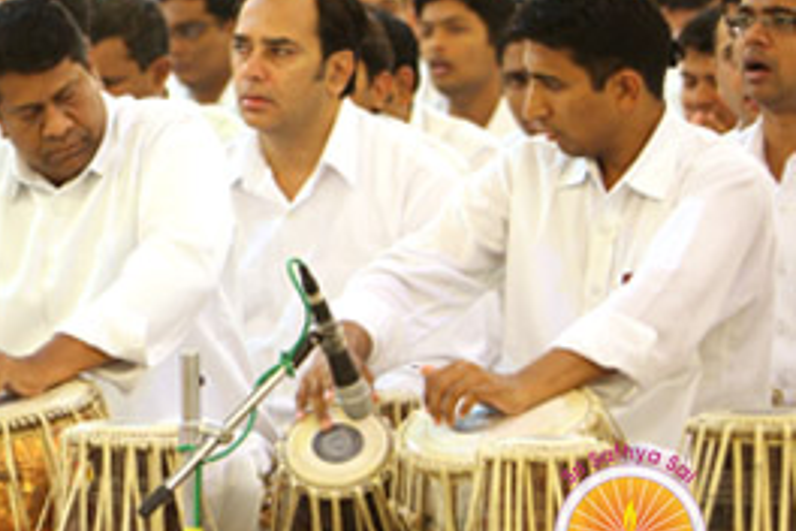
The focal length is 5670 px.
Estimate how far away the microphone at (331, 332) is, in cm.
1024.3
